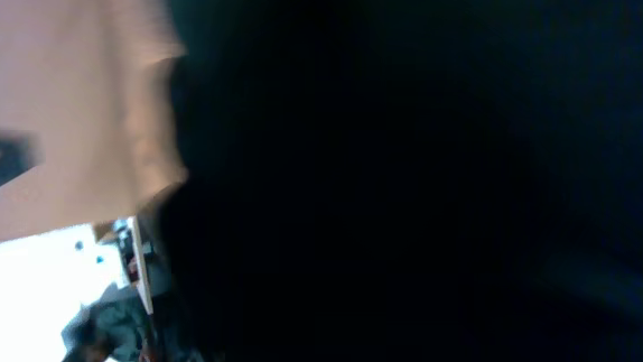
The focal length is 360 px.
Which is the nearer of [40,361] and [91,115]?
[91,115]

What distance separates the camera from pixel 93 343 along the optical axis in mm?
2162

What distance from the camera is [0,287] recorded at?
6.070 feet

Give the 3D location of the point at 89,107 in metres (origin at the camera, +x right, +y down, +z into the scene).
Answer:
(-0.396, -0.126, 0.604)

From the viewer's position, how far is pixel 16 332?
1.951 meters

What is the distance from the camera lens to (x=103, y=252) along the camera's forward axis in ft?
6.758

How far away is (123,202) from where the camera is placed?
693 millimetres

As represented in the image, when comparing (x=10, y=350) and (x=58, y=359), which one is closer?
(x=10, y=350)

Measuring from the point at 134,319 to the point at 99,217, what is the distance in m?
1.913

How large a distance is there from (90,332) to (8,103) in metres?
2.138

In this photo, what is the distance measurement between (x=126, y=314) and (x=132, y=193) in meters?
1.947

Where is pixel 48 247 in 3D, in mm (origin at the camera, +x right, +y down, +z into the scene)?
(-1492, 361, 1918)

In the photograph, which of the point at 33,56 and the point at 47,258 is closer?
the point at 33,56

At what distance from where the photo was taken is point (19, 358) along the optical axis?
200.1 centimetres

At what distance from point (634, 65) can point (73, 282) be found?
255.2cm

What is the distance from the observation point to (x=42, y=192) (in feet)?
1.997

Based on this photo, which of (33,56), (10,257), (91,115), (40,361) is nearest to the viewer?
(33,56)

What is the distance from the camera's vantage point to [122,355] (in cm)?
221.3

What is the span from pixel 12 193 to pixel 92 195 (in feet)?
0.379

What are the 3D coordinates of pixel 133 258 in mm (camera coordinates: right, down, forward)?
(-1036, 426, 1958)

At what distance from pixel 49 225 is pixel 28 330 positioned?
1.950 metres

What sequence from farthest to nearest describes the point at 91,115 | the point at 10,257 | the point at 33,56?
the point at 10,257 > the point at 91,115 > the point at 33,56

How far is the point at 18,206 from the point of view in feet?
1.959
